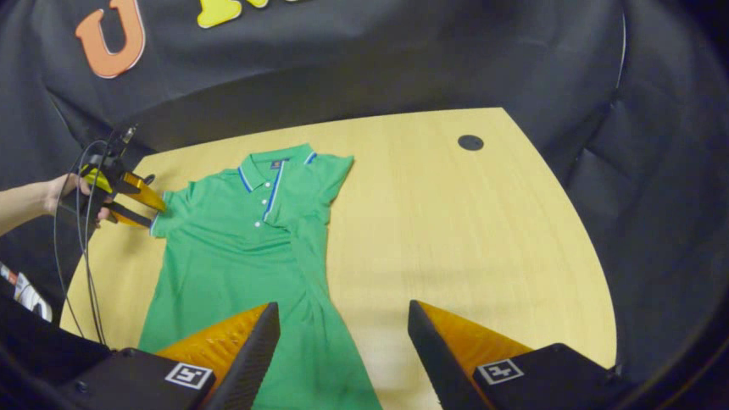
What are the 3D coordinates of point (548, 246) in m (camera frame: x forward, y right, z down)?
(0.336, 0.279, 0.075)

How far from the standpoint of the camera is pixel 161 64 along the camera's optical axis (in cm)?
43.5

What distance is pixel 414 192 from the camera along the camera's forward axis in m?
0.448

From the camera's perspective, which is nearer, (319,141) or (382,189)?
(382,189)

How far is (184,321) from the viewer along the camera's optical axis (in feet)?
0.997

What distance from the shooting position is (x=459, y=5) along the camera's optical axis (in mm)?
367

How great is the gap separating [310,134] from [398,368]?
1.852 ft

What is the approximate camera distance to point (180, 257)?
0.390 metres

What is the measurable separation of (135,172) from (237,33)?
606 millimetres

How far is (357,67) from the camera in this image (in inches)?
19.96

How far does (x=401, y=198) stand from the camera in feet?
1.455

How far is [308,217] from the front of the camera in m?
0.419

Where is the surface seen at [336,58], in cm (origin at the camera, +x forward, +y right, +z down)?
(48.4, -4.9, -34.3)

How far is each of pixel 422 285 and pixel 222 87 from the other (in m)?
0.617

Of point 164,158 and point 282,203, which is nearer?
point 282,203

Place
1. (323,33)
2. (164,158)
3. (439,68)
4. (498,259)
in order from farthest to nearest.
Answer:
(164,158)
(439,68)
(323,33)
(498,259)

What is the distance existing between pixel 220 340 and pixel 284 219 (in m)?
0.340

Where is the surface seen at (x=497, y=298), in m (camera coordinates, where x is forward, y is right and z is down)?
(0.304, 0.174, 0.138)

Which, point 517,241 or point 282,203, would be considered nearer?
point 517,241

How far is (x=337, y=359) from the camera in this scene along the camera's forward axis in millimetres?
274

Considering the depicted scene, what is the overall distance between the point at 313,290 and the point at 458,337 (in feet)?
0.862

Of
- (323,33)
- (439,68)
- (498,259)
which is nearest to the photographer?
(498,259)

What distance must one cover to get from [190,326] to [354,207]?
339 millimetres
